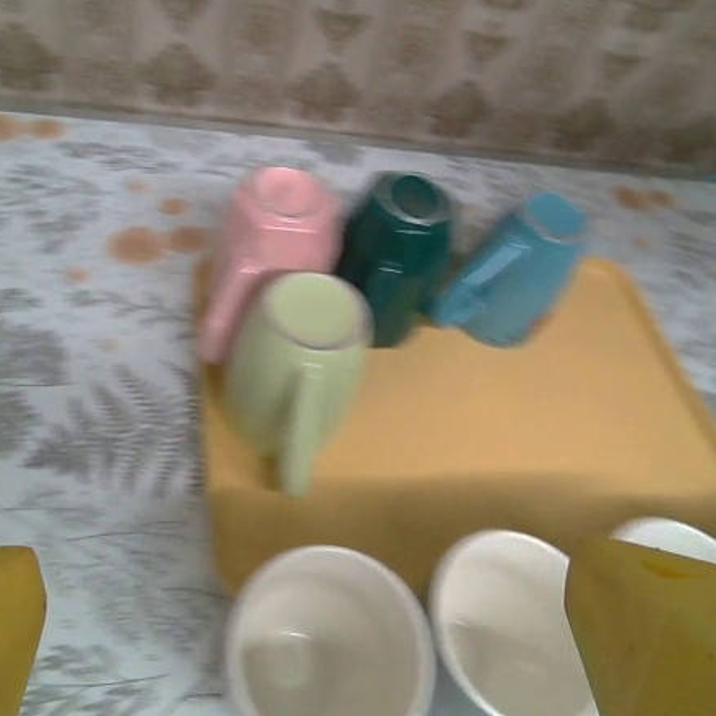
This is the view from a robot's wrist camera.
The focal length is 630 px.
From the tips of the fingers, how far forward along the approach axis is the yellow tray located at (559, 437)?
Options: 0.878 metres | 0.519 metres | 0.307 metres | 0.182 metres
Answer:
0.307 metres
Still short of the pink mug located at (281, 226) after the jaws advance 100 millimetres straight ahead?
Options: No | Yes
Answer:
Yes
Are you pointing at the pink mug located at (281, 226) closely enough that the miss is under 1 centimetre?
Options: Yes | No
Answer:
No
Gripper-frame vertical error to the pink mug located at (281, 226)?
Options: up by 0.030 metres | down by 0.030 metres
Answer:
down by 0.030 metres
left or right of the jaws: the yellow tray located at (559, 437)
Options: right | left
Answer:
right
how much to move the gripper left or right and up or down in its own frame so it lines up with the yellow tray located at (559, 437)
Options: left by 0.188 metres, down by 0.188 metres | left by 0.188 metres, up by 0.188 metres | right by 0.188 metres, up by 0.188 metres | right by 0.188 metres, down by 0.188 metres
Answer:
right by 0.188 metres, down by 0.188 metres
